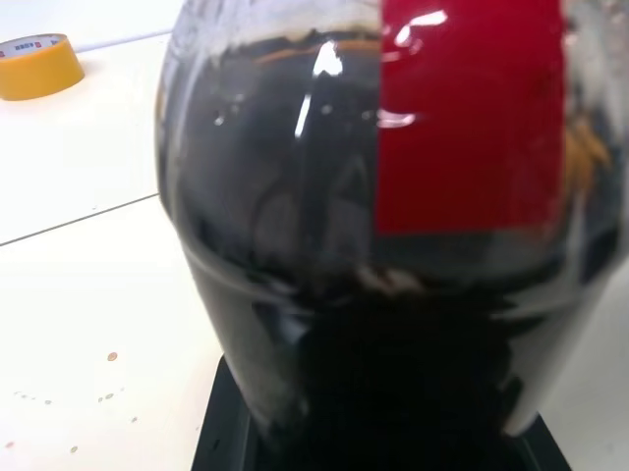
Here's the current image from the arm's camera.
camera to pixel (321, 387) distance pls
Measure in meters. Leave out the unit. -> 0.085
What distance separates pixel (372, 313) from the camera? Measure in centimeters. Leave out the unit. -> 9.1
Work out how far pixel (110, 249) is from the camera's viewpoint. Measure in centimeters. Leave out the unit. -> 21.5
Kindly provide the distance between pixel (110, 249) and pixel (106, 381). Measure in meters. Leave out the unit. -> 0.085
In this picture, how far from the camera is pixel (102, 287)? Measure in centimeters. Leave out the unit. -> 19.4
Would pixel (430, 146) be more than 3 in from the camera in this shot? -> Yes
